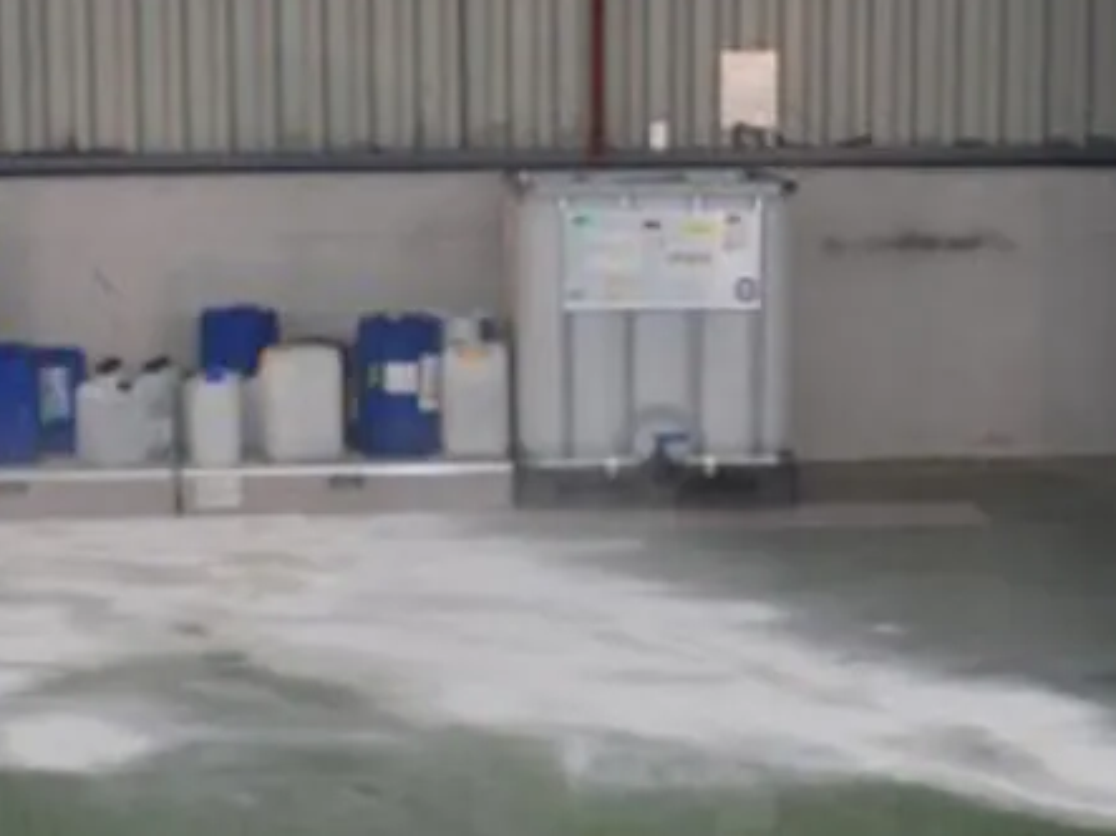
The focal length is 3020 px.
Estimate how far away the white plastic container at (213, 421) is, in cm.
1202.3
